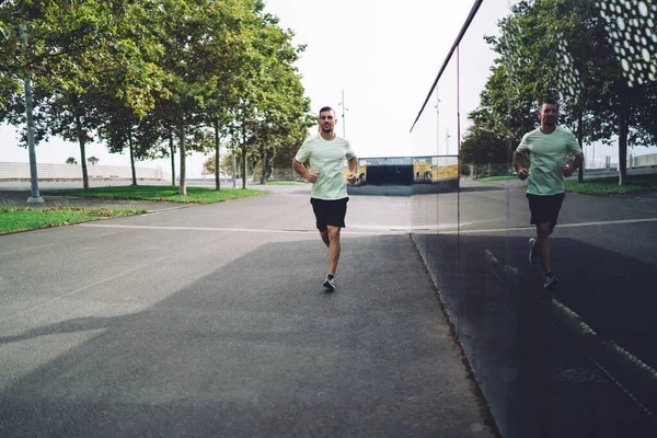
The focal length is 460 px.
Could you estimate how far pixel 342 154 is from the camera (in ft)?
17.7

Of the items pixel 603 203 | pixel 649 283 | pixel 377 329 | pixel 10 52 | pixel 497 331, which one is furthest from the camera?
pixel 10 52

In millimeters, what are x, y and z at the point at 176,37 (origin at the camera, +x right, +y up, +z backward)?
(-6999, 8364, -21438)

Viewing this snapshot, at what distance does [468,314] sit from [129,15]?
14430 mm

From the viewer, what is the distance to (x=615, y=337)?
4.25 ft

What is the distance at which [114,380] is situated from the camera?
281 centimetres

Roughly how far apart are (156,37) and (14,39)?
266 inches

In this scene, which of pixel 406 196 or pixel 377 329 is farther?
pixel 406 196

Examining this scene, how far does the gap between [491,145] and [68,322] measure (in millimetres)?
3699

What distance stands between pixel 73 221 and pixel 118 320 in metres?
9.20

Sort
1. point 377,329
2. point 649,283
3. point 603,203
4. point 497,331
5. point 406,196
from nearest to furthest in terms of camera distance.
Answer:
point 649,283
point 603,203
point 497,331
point 377,329
point 406,196

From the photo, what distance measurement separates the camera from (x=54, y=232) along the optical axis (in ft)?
33.4

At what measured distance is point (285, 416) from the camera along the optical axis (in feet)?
7.65

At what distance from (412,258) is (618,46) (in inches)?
236

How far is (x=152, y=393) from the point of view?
2.63 metres

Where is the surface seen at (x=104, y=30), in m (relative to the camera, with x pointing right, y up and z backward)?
(-6.25, 5.27, -12.97)

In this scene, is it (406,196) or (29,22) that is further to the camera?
(406,196)

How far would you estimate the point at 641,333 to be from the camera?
121cm

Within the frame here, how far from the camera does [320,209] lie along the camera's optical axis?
5496 mm

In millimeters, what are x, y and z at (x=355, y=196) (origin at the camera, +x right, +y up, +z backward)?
(1553, 1300, -26891)

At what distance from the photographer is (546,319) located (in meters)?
1.65

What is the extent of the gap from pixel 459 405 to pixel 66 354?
2663mm

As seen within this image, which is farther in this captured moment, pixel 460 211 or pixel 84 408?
pixel 460 211
